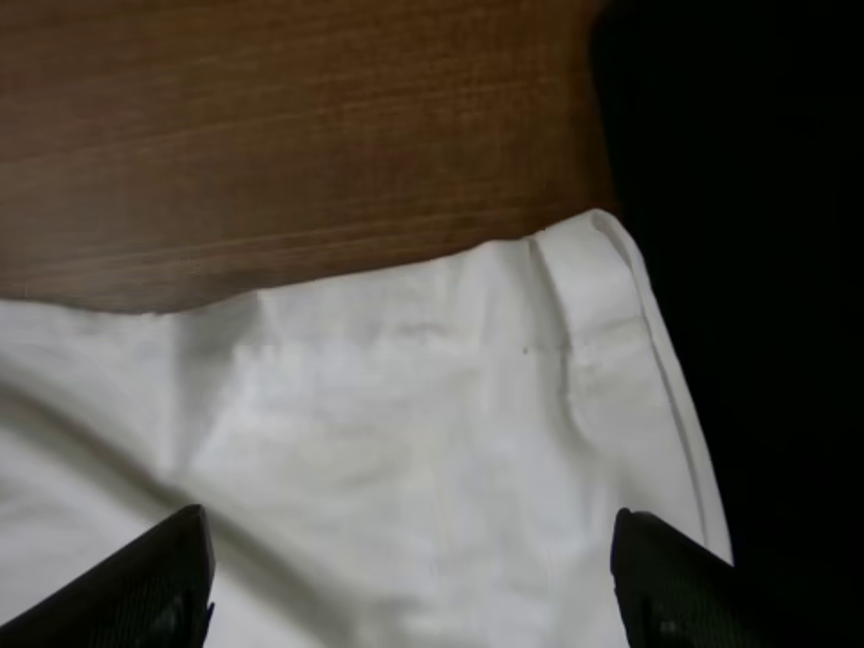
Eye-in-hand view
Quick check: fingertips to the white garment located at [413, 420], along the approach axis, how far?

It's 3.7 inches.

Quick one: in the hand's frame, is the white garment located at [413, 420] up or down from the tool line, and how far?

The up/down offset of the white garment located at [413, 420] from the tool axis, in the gripper frame, is 1.6 inches down.

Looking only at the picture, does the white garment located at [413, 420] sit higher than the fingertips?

Yes.

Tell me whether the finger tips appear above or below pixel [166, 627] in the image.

The finger tips appear above pixel [166, 627] in the image.

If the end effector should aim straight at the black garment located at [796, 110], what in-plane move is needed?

It needs 4.5 inches to the right and 2.2 inches up.

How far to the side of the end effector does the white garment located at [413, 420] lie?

0.2 inches to the left, roughly.

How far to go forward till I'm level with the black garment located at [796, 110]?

Roughly 4.6 inches.

